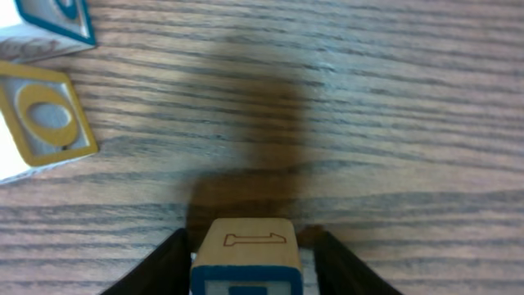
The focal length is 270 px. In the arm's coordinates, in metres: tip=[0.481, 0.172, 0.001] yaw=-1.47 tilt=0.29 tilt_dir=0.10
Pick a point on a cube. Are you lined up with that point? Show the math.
Cube: pixel (46, 135)
Where the gripper would land: (259, 244)
Gap right in the image ≈ -0.062 m
Gap up in the image ≈ 0.039 m
Image right, in the arm's axes = (cos(yaw), sin(yaw)) = (cos(-1.47), sin(-1.47)) = (0.101, -0.995)
Image up, in the arm's axes = (-sin(yaw), cos(yaw)) = (0.995, 0.101)
Move = gap right * image right + gap up * image up = -0.062 * (0.101, -0.995) + 0.039 * (0.995, 0.101) = (0.033, 0.066) m
Goal = tip + move = (0.481, 0.172) + (0.033, 0.066) = (0.514, 0.238) m
Distance to move = sqrt(0.033^2 + 0.066^2) = 0.074 m
Lined up (within 0.02 m)? 0.074 >= 0.02, so no
